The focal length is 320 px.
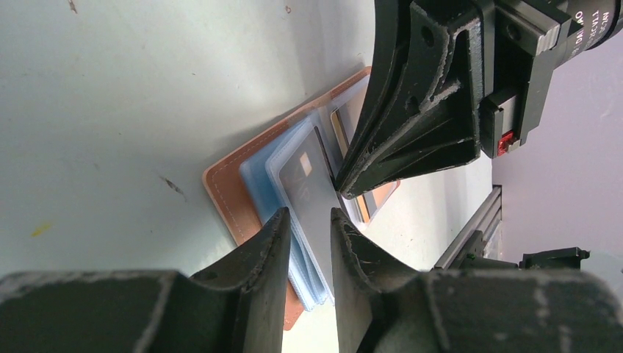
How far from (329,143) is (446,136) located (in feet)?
0.221

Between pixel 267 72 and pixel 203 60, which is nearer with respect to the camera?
pixel 203 60

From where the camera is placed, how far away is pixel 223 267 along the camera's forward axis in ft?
0.265

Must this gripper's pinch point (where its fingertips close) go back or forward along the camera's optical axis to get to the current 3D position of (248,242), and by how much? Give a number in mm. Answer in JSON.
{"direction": "back", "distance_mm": 48}

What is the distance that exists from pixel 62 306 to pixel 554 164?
74.8 centimetres

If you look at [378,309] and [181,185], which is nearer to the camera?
[378,309]

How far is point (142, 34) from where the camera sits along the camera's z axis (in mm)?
116

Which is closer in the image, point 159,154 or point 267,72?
point 159,154

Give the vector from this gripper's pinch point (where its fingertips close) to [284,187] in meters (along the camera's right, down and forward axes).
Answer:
(-0.013, -0.012, 0.011)

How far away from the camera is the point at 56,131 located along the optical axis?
0.098 m

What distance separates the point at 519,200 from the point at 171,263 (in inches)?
28.19

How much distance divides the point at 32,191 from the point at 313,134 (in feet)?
0.414

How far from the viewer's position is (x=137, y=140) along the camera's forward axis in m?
0.116

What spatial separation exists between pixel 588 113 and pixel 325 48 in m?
0.590

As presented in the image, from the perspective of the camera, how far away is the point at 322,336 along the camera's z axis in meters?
0.205

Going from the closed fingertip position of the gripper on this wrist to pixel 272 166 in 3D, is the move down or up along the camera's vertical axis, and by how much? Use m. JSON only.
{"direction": "up", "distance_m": 0.023}

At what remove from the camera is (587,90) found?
54.1 cm

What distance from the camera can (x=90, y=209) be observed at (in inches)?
4.14

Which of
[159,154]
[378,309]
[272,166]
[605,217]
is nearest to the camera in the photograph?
[378,309]

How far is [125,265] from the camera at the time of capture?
0.372ft

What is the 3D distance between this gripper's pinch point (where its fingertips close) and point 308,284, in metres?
0.047

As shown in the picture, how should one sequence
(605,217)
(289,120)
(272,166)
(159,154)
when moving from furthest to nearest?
(605,217), (289,120), (272,166), (159,154)

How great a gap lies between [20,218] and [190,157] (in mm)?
57

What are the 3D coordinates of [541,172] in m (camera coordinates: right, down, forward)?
(0.448, -0.010, 0.615)

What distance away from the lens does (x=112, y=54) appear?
109mm

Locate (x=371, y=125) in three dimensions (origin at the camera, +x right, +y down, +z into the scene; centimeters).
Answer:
(3.0, -2.7, 16.4)

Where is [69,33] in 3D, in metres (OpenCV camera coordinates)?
(-0.078, -0.046, 0.100)
